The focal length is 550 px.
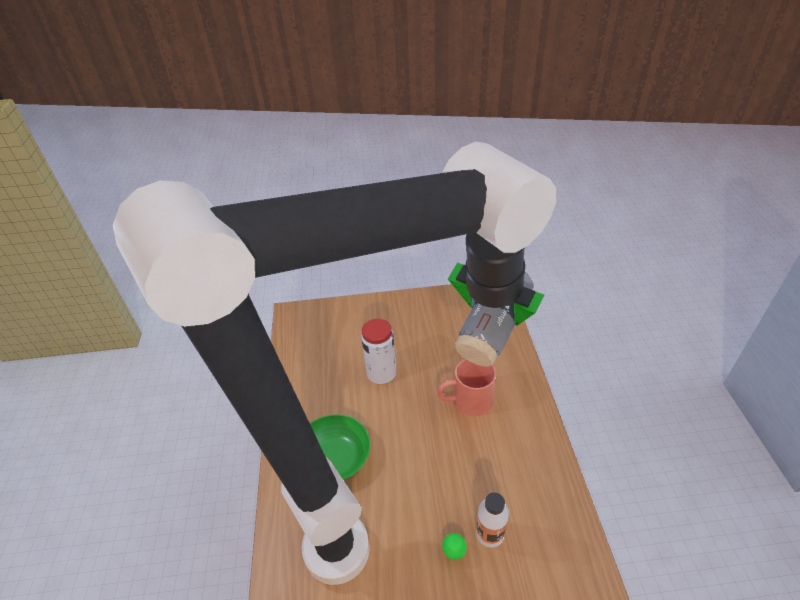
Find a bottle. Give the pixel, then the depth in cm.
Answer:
[492,520], 84.6 cm

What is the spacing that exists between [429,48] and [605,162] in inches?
48.76

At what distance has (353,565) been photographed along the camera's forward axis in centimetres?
86.1

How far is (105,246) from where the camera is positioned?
2724 millimetres

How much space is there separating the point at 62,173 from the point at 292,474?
3.36 meters

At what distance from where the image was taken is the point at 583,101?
3.35m

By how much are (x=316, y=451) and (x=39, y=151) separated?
157.1 centimetres

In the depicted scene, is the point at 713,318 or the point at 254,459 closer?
the point at 254,459

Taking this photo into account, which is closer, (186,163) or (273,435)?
(273,435)

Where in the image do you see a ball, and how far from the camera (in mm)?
(454, 546), 871 mm

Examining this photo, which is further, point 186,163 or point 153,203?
point 186,163

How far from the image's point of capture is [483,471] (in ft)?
3.29

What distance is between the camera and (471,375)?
111.8cm

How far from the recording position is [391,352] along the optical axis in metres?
1.10

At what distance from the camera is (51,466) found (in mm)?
1850

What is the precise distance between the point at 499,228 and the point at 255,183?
2778 mm

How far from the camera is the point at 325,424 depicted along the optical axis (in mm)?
1063

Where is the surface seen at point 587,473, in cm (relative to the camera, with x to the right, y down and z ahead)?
(59.4, 55.0, 173.9)

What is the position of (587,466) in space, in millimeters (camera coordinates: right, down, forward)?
(600, 533, 1756)
